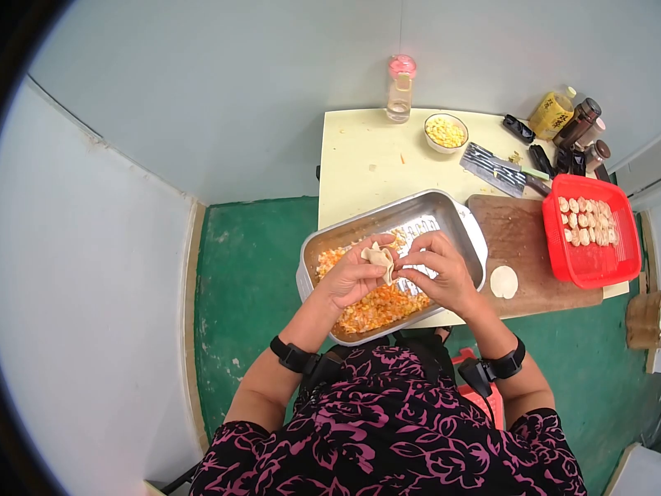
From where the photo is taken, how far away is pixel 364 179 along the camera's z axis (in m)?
0.60

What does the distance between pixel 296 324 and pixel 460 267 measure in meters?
0.23

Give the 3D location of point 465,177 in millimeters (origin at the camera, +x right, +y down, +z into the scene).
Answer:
(334, -181, 558)

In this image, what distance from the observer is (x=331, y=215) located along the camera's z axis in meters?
0.59

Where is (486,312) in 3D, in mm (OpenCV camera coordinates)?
(199, 85, 277)

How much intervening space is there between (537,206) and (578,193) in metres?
0.16

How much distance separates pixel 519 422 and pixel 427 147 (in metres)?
0.63

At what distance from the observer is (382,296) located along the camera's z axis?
19.79 inches

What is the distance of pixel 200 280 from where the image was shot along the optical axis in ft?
4.56

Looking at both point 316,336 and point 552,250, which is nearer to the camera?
point 316,336

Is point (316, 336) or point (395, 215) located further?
point (395, 215)

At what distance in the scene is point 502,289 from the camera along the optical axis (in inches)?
18.17

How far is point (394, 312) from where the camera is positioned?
0.49m

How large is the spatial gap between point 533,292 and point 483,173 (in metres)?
0.33

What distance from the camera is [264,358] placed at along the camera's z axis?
340 mm

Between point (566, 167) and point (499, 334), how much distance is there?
637 millimetres

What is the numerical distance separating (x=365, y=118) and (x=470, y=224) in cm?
40.6

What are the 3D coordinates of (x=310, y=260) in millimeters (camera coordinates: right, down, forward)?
(-43, 27, 548)

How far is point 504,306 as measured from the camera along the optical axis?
457 mm

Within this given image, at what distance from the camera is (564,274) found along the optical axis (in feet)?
1.24

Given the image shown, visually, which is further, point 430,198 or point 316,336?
point 430,198
